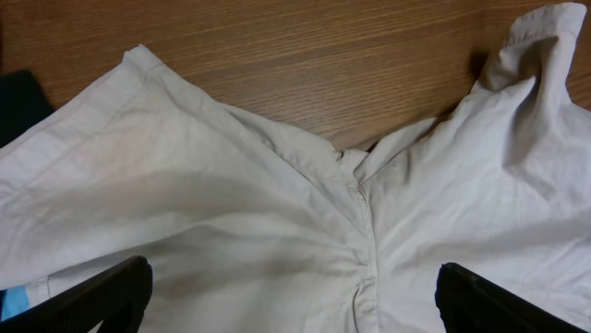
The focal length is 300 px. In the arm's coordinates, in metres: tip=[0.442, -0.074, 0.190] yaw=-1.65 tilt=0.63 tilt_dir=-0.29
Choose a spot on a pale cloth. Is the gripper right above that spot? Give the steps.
Pale cloth: at (296, 236)
Spot straight below the gripper: (264, 235)
Error right in the picture: about 0.030 m
Error up in the picture: about -0.001 m
Picture right, in the arm's axes = (cos(yaw), sin(yaw)) = (cos(-1.65), sin(-1.65)) = (-0.079, -0.997)
Picture up, in the arm's axes = (-sin(yaw), cos(yaw)) = (0.997, -0.079)
Move = error right * picture right + error up * picture up = 0.030 * (-0.079, -0.997) + (-0.001) * (0.997, -0.079) = (-0.003, -0.030) m
New position = tip + move = (0.442, -0.074) + (-0.003, -0.030) = (0.439, -0.104) m
Distance to move = sqrt((-0.003)^2 + (-0.030)^2) = 0.030 m
Lined up (within 0.02 m)? 0.030 >= 0.02, so no
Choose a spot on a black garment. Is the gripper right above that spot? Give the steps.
Black garment: at (25, 107)
Spot straight below the gripper: (264, 235)
Error right in the picture: about -0.212 m
Error up in the picture: about 0.110 m
Picture right, in the arm's axes = (cos(yaw), sin(yaw)) = (cos(-1.65), sin(-1.65)) = (-0.079, -0.997)
Picture up, in the arm's axes = (-sin(yaw), cos(yaw)) = (0.997, -0.079)
Move = error right * picture right + error up * picture up = -0.212 * (-0.079, -0.997) + 0.110 * (0.997, -0.079) = (0.126, 0.203) m
New position = tip + move = (0.442, -0.074) + (0.126, 0.203) = (0.568, 0.129) m
Distance to move = sqrt(0.126^2 + 0.203^2) = 0.239 m
Lined up (within 0.02 m)? 0.239 >= 0.02, so no
